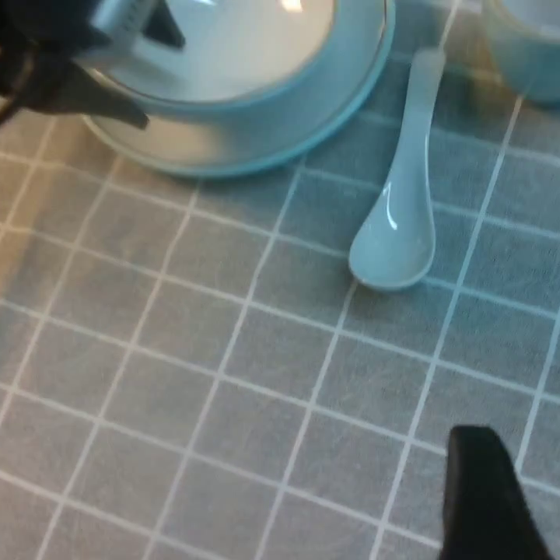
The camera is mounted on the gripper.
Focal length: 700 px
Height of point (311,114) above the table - 21 millimeters
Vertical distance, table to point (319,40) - 45 millimeters
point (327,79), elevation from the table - 22 millimeters
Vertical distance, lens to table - 331 millimeters
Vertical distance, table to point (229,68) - 43 millimeters
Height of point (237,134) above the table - 28 millimeters
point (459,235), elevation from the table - 0 millimeters
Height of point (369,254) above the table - 19 millimeters
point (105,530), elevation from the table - 0 millimeters
